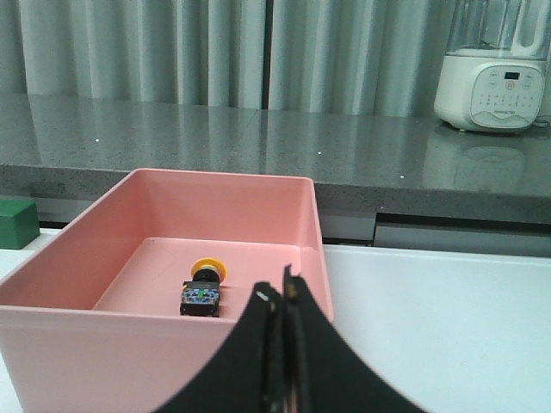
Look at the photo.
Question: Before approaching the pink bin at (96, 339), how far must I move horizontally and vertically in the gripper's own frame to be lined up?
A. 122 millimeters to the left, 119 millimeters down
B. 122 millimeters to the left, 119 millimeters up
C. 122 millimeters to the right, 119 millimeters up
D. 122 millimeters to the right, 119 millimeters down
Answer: A.

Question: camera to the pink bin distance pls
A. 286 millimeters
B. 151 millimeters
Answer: A.

